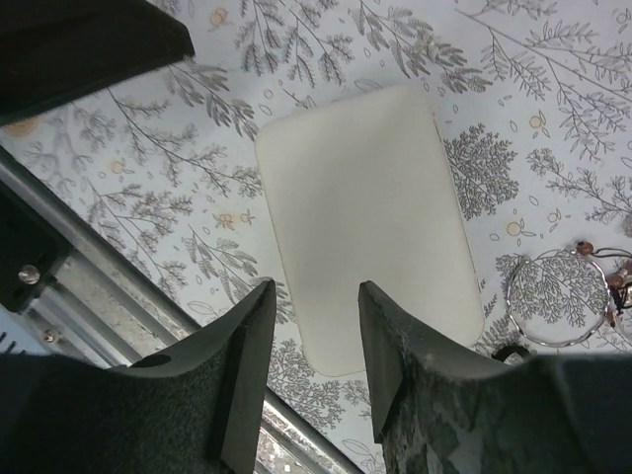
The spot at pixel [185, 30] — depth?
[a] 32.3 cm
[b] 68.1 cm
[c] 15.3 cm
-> [c]
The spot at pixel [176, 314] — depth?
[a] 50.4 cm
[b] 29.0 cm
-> [b]
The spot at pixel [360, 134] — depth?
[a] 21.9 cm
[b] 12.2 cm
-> [a]
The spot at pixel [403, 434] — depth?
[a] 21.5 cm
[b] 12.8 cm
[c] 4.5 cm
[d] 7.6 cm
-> [d]
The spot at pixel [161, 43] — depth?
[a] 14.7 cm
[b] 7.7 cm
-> [a]
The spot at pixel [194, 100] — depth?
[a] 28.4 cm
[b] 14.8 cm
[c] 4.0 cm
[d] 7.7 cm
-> [a]
